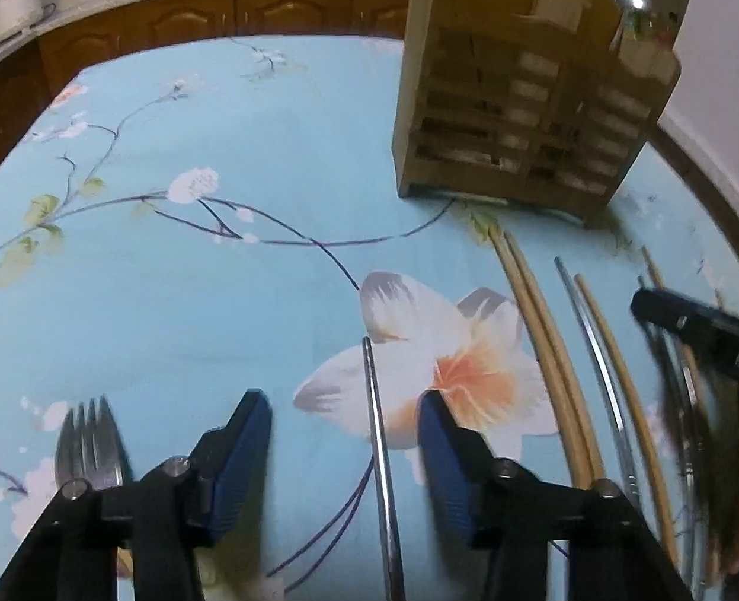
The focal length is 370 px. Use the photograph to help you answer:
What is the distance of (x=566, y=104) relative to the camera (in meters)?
0.145

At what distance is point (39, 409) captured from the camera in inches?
3.81

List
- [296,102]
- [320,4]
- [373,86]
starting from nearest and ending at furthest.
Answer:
[296,102], [373,86], [320,4]

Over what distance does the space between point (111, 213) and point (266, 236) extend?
9.4 cm

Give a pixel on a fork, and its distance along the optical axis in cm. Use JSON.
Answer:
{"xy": [89, 445], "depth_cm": 9.5}

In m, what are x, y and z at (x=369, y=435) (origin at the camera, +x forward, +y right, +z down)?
(0.120, 0.000, 0.046)

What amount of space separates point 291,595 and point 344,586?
1.7 centimetres

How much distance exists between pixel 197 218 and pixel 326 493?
0.139 meters

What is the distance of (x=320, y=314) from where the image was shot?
14.5cm

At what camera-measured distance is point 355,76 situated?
11.57 inches

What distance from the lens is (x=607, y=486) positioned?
65mm

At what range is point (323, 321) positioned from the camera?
0.143m

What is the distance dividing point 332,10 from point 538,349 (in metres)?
1.146

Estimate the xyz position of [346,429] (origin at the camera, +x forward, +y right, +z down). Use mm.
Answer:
(120, -7, 44)

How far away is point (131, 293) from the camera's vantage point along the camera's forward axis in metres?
0.135

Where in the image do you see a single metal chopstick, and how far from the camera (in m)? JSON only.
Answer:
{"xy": [377, 422], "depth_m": 0.123}

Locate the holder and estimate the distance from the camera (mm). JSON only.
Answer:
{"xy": [525, 113], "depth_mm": 153}

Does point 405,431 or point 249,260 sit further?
point 249,260

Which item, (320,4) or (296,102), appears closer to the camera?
(296,102)

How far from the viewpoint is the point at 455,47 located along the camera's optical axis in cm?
12.7

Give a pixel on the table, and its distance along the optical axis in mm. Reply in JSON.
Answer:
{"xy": [181, 297], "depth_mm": 139}
